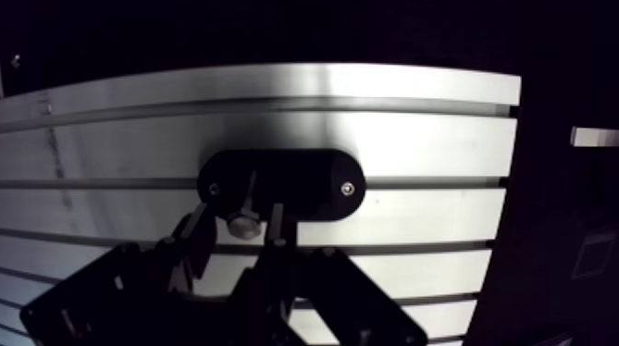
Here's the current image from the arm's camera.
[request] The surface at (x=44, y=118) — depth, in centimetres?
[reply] about 21.4 centimetres
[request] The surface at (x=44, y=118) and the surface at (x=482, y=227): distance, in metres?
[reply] about 0.338 metres
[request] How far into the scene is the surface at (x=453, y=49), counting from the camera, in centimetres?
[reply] about 19.4 centimetres
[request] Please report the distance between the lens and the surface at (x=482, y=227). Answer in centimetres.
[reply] about 23.3 centimetres
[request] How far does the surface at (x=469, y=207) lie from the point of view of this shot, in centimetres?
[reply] about 22.8 centimetres
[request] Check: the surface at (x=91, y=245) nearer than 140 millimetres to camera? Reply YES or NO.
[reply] NO
